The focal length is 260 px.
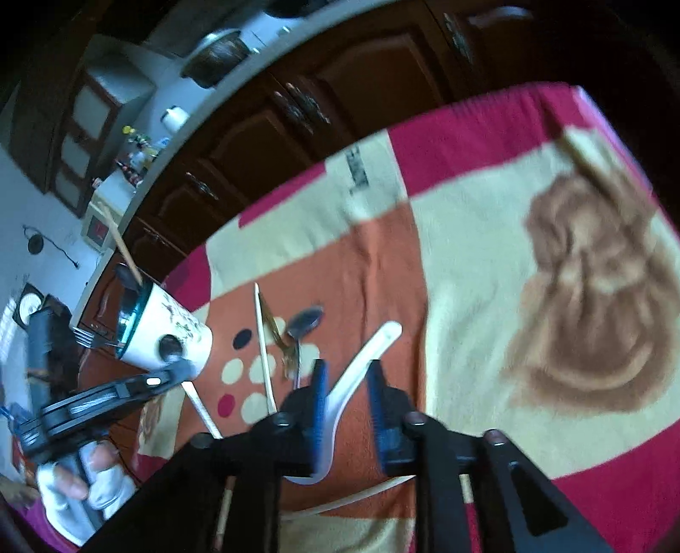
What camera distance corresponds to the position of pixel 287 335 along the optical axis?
25.2 cm

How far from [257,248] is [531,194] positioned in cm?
33.1

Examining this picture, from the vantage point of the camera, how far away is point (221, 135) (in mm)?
562

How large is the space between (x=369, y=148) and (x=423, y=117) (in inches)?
2.90

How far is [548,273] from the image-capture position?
0.138 meters

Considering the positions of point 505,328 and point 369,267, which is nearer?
point 505,328

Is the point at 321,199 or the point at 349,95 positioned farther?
the point at 349,95

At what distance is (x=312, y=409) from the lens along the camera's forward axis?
0.288ft

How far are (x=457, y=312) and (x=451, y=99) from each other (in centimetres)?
59.2

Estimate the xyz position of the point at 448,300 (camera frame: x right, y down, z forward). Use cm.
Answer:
(7.5, -0.1, 17.6)

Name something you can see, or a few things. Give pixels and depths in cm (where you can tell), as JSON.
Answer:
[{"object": "white plastic spoon", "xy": [361, 362]}, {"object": "holder", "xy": [166, 332], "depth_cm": 26.7}]

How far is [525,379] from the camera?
0.393ft

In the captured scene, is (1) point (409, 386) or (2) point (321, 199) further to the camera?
(2) point (321, 199)

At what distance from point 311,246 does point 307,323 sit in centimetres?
10.3

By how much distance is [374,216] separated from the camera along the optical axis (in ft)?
0.834

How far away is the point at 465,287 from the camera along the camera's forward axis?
0.173 meters

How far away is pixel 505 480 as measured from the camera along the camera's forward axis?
0.160ft

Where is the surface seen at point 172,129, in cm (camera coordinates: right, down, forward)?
(-61.3, -62.2, 63.8)
